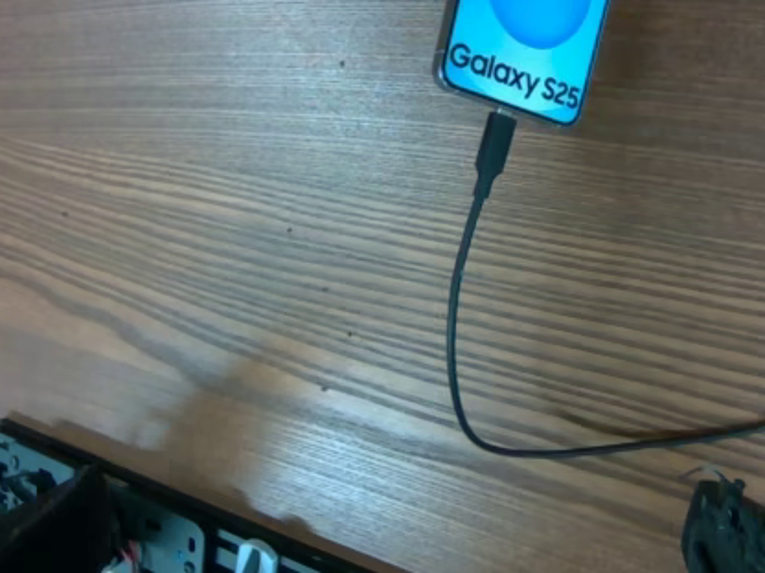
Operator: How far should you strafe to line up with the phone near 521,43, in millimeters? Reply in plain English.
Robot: The horizontal offset in the image from the tool tip to the phone near 521,43 is 46 mm to the right.
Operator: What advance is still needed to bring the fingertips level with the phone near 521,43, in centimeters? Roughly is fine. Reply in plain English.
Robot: To be level with the phone near 521,43, the gripper must still advance 18 cm.
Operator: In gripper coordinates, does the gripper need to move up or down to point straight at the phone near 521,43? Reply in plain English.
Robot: In the gripper's frame, pointing straight at the phone near 521,43 requires the gripper to move up.
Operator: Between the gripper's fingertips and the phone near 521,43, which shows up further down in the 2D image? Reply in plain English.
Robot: In the 2D image, the gripper's fingertips appear further down.
